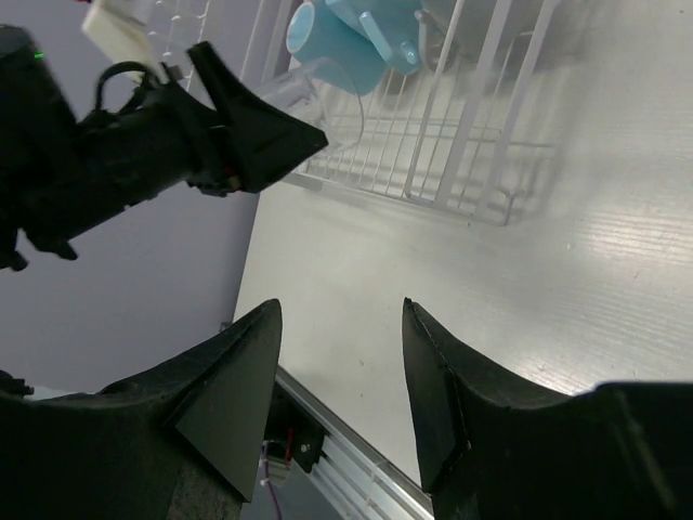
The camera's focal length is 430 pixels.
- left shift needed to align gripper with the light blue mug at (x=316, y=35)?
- Yes.
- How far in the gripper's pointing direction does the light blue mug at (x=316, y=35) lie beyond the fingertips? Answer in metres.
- 0.402 metres.
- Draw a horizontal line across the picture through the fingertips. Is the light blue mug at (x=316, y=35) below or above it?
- Above.
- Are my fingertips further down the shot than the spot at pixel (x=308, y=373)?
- No.
